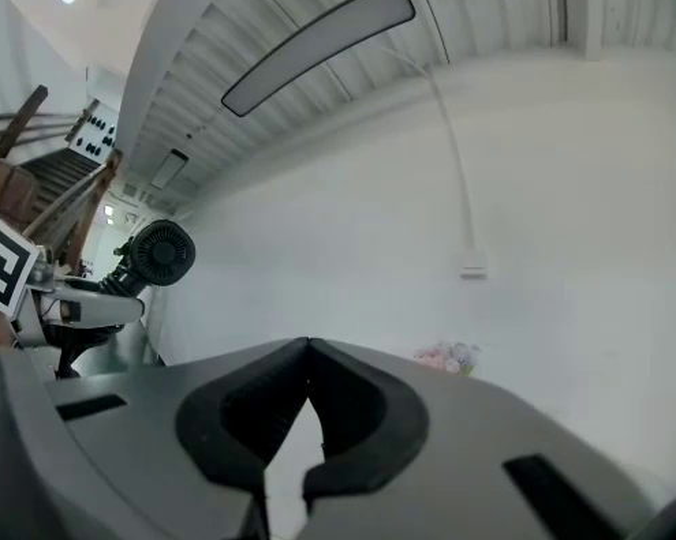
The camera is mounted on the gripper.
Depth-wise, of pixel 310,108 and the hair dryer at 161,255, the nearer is the hair dryer at 161,255.
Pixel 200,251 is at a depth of 1.99 metres.
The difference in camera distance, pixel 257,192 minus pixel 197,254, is -0.42 metres.
